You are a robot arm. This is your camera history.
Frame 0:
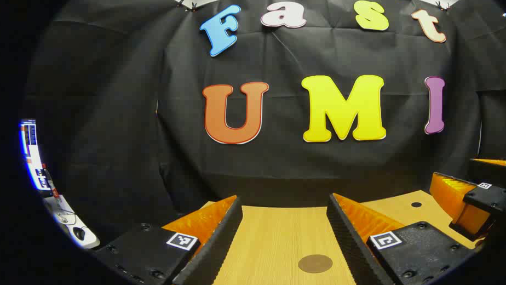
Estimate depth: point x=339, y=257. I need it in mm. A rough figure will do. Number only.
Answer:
343
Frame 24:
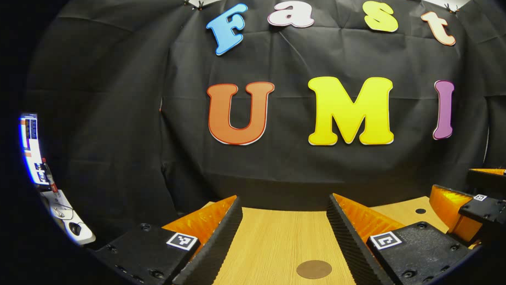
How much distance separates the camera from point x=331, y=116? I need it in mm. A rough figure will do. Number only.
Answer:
592
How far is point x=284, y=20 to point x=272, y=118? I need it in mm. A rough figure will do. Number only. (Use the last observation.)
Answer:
518
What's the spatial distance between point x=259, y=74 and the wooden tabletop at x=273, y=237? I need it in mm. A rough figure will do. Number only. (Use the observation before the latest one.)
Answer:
682
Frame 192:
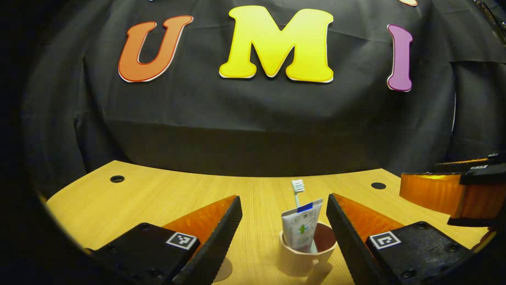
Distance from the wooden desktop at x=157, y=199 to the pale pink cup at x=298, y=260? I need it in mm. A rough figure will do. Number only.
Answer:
357
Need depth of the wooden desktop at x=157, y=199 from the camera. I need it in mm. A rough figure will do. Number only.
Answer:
374
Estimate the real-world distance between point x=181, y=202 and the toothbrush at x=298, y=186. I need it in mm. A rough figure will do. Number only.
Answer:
296
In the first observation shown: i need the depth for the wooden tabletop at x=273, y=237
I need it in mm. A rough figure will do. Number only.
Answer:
493
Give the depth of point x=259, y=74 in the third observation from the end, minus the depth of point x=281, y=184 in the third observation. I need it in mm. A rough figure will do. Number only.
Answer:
155
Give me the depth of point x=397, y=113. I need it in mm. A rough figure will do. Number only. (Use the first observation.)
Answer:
544
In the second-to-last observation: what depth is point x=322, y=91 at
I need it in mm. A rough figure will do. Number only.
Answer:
591
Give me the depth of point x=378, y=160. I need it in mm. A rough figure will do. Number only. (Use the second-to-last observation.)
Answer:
561
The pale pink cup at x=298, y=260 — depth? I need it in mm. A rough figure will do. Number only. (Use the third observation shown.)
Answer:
164
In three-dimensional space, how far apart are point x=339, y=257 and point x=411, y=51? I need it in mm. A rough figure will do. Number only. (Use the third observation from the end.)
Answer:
1025
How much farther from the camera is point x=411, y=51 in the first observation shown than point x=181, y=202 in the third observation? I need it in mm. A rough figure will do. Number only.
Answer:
81
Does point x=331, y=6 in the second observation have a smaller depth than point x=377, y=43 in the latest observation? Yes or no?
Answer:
no
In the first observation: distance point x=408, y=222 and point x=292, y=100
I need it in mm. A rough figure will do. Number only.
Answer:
715
